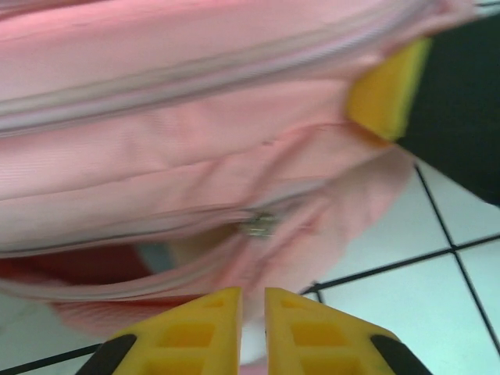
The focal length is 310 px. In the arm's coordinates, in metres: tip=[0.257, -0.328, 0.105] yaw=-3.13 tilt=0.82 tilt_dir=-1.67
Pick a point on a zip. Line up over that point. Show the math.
Zip: at (190, 81)
Spot straight below the gripper: (232, 301)
Error right in the picture ≈ -0.023 m
Error up in the picture ≈ 0.070 m
Picture right, in the arm's axes = (cos(yaw), sin(yaw)) = (cos(-3.13), sin(-3.13)) = (-1.000, -0.012)
Picture up, in the arm's axes = (-sin(yaw), cos(yaw)) = (0.012, -1.000)
Move = error right * picture right + error up * picture up = -0.023 * (-1.000, -0.012) + 0.070 * (0.012, -1.000) = (0.024, -0.070) m
Goal = tip + move = (0.257, -0.328) + (0.024, -0.070) = (0.281, -0.398) m
Distance to move = sqrt(0.024^2 + (-0.070)^2) = 0.074 m
Lined up before the move (within 0.02 m)? 0.074 >= 0.02, so no
